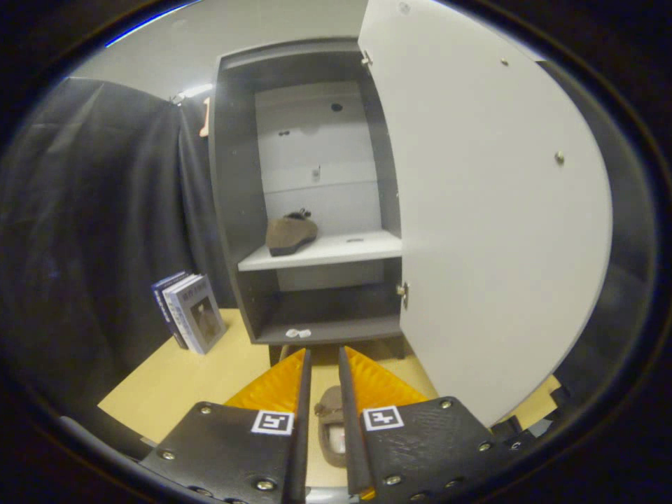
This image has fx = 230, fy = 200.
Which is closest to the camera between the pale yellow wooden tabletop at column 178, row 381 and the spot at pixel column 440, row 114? Looking at the pale yellow wooden tabletop at column 178, row 381 and the spot at pixel column 440, row 114, what sits nearer the lens is the spot at pixel column 440, row 114.
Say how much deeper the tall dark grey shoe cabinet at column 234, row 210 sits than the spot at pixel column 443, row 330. From the camera, the tall dark grey shoe cabinet at column 234, row 210 is more distant than the spot at pixel column 443, row 330 by 16.5 centimetres.
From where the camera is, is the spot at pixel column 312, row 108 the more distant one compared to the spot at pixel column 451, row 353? yep
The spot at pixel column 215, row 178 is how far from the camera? Along the camera's viewing axis, the spot at pixel column 215, row 178 is 38.1 centimetres out.
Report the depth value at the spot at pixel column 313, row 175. The spot at pixel column 313, row 175 has a depth from the camera of 66.6 centimetres.
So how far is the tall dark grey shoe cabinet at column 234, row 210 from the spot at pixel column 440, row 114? The segment joining the tall dark grey shoe cabinet at column 234, row 210 and the spot at pixel column 440, row 114 has a length of 43.7 centimetres.
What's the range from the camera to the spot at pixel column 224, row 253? From the look of it, the spot at pixel column 224, row 253 is 41.0 centimetres from the camera.
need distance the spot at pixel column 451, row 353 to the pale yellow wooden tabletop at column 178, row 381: In the real scene, the spot at pixel column 451, row 353 and the pale yellow wooden tabletop at column 178, row 381 are separated by 66.6 centimetres, point to point.
